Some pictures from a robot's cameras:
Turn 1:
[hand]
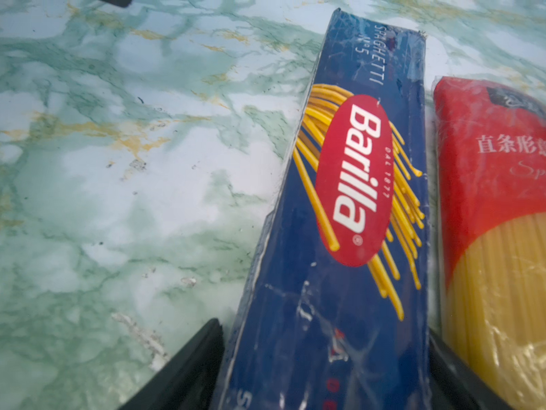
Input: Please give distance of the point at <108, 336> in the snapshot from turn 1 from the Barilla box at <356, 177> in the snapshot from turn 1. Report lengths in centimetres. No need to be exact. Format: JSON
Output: {"estimate_cm": 12}
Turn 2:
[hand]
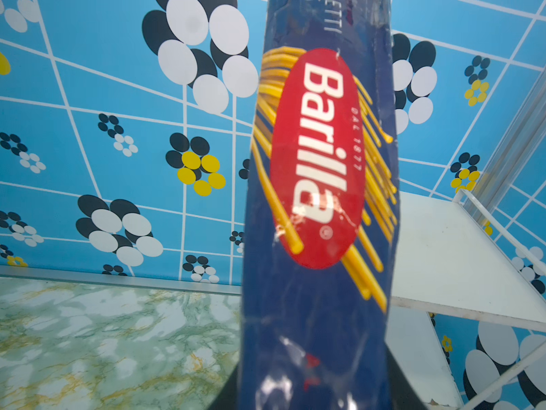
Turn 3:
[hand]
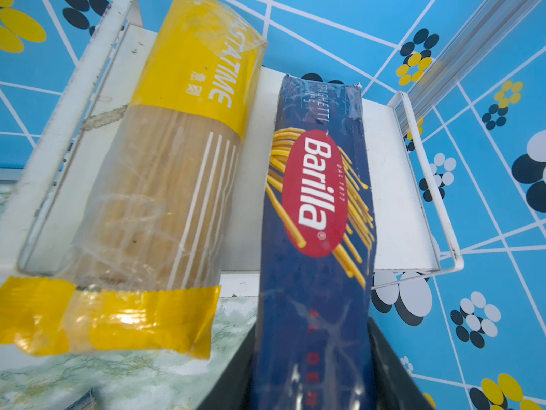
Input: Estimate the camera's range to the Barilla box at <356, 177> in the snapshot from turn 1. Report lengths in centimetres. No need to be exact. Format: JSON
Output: {"estimate_cm": 9}
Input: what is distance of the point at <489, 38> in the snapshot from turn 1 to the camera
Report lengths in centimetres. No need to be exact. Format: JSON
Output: {"estimate_cm": 20}
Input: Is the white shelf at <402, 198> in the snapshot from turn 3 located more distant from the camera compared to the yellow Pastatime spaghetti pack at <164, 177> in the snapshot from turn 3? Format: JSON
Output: {"estimate": true}
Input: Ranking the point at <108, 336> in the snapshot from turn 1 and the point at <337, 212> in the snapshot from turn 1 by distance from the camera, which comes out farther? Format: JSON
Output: {"estimate": "point at <108, 336> in the snapshot from turn 1"}
